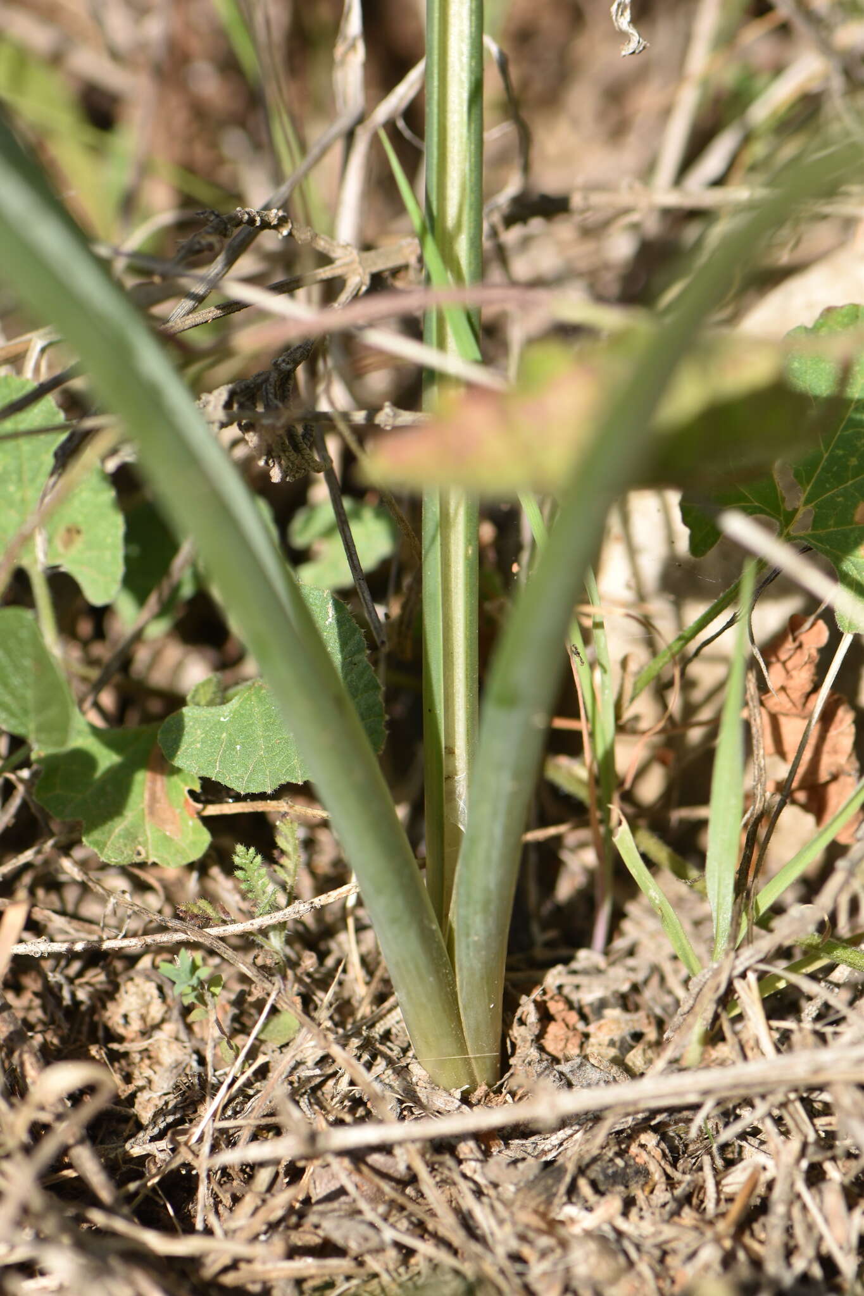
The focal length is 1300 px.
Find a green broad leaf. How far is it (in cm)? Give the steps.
Pixel: (258, 721)
Opposite edges: (190, 770), (364, 651)
Apparent span = sqrt((364 - 190)^2 + (770 - 651)^2) = 211 px
Physical span: about 3.8 cm
Depth = focal length * physical span / apparent span = 1300 * 3.8 / 211 = 23.4 cm
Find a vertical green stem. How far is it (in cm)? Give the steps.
Pixel: (43, 605)
Opposite edges: (31, 551), (57, 656)
Apparent span = sqrt((57 - 31)^2 + (656 - 551)^2) = 108 px
Physical span: about 2.2 cm
Depth = focal length * physical span / apparent span = 1300 * 2.2 / 108 = 26.5 cm
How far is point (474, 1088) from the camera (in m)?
0.220
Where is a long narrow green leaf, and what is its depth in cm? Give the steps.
Pixel: (728, 785)
Opposite edges: (716, 955), (747, 562)
Apparent span = sqrt((747 - 716)^2 + (955 - 562)^2) = 394 px
Physical span: about 6.2 cm
Depth = focal length * physical span / apparent span = 1300 * 6.2 / 394 = 20.5 cm
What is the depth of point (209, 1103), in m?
0.224
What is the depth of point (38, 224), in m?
0.153
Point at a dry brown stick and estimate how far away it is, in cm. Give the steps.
Pixel: (183, 932)
Opposite edges: (12, 955), (356, 891)
Apparent span = sqrt((356 - 12)^2 + (955 - 891)^2) = 350 px
Physical span: about 6.2 cm
Depth = focal length * physical span / apparent span = 1300 * 6.2 / 350 = 23.0 cm
